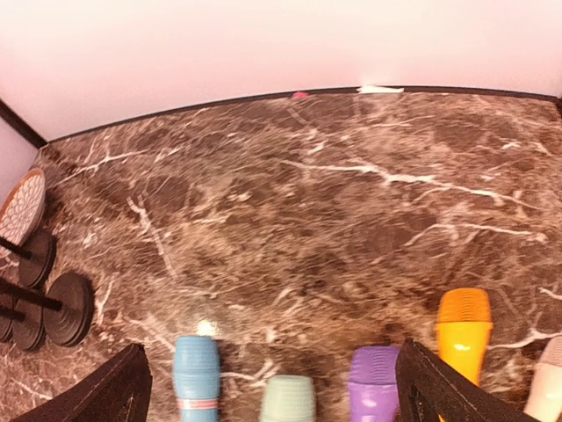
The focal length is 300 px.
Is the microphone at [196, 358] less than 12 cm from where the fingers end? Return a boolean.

False

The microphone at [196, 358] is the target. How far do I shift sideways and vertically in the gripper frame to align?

Left: 7.0 cm and down: 13.8 cm

